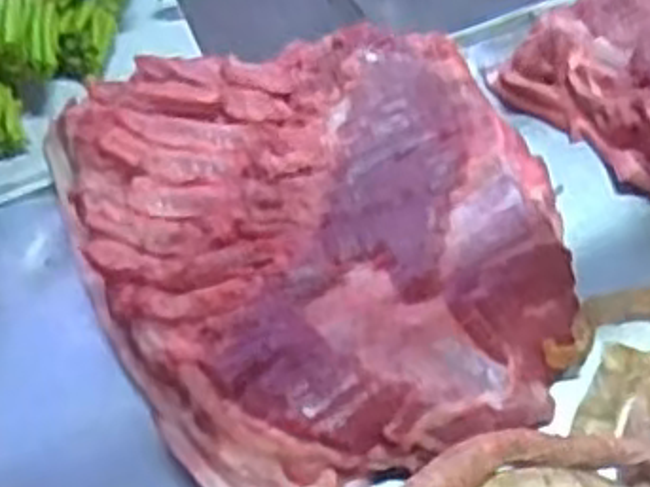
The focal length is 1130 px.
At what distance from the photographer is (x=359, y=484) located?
2.446 ft

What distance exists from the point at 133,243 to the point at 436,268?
21.4 cm

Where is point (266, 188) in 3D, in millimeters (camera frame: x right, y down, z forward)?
(-42, -40, 836)

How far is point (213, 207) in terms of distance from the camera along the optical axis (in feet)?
2.737

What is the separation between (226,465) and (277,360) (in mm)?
74

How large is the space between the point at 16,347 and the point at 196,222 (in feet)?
0.512

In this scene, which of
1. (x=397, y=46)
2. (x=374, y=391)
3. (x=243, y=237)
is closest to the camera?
(x=374, y=391)

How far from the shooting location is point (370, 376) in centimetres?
74.5

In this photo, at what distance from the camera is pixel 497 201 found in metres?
0.813

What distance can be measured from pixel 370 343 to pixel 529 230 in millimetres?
145

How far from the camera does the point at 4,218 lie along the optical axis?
0.910 m

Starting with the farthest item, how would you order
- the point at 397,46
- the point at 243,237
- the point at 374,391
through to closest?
the point at 397,46
the point at 243,237
the point at 374,391

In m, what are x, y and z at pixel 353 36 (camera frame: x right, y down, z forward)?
(0.023, -0.164, 0.903)

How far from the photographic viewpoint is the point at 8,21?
0.929 m

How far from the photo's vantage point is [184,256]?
2.657ft

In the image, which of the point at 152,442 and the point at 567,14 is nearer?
the point at 152,442

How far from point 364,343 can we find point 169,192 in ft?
0.630

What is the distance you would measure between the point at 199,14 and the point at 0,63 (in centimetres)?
135.9

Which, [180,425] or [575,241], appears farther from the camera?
[575,241]

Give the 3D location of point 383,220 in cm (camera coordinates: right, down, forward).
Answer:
(4.3, -1.6, 81.3)

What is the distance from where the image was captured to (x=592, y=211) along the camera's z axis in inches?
34.33

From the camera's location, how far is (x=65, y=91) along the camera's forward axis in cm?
97.7

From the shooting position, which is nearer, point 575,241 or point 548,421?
point 548,421
